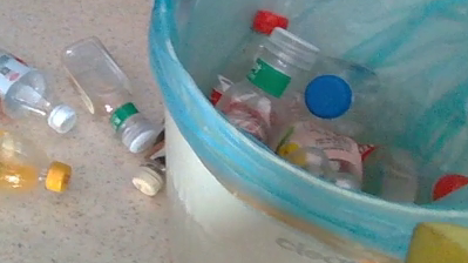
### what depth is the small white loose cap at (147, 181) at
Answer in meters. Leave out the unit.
0.503

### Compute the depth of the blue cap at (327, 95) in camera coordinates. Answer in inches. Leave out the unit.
12.3

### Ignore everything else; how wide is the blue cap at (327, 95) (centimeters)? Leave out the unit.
3.2

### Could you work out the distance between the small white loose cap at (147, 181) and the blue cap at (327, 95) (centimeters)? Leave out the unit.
25.5

